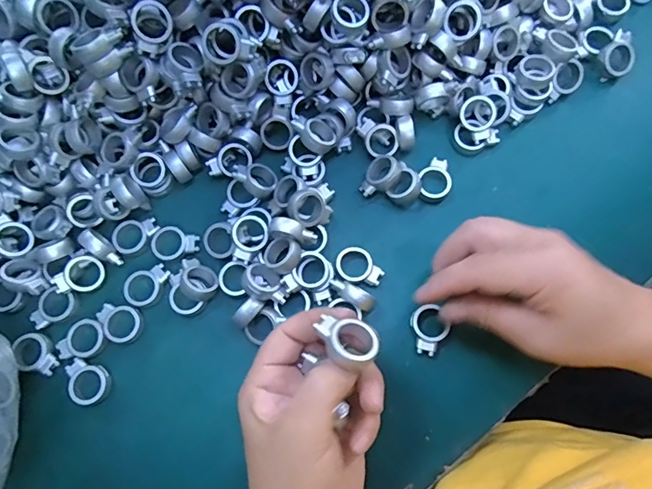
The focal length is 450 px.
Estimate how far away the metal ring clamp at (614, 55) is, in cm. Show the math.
Edges: (619, 29), (619, 77)
True size ≈ 3.8 cm
Size in pixels = 77 - 29 = 48 px
Depth = focal length * true size / size in pixels = 450 * 3.8 / 48 = 35.6 cm
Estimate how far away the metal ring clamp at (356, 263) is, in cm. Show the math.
Edges: (335, 270), (383, 271)
True size ≈ 3.4 cm
Size in pixels = sqrt((383 - 335)^2 + (271 - 270)^2) = 48 px
Depth = focal length * true size / size in pixels = 450 * 3.4 / 48 = 31.9 cm
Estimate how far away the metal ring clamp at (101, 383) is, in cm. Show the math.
Edges: (82, 359), (82, 406)
True size ≈ 3.2 cm
Size in pixels = 406 - 359 = 47 px
Depth = focal length * true size / size in pixels = 450 * 3.2 / 47 = 30.6 cm
